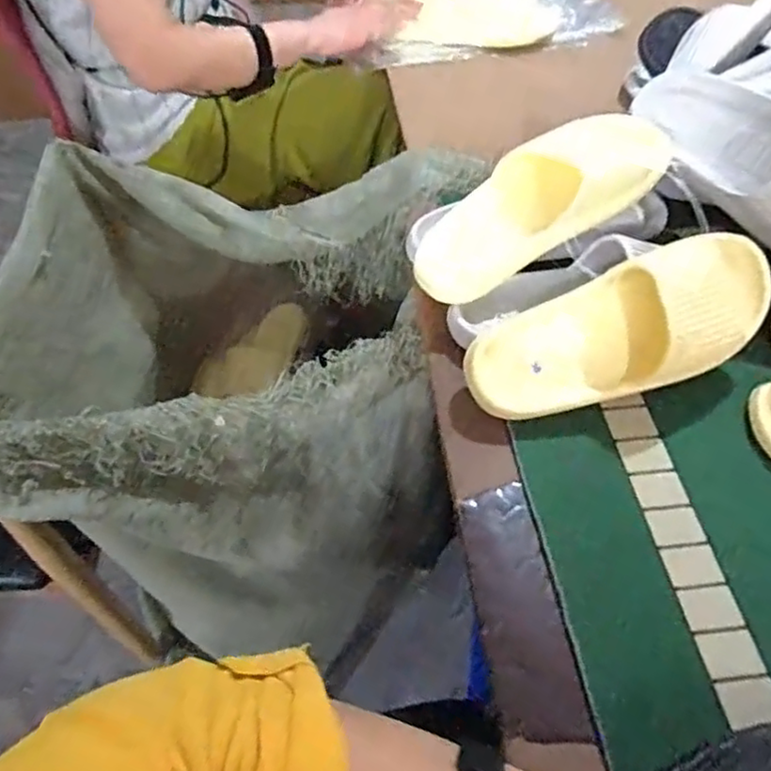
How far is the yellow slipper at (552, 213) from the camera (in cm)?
59.8
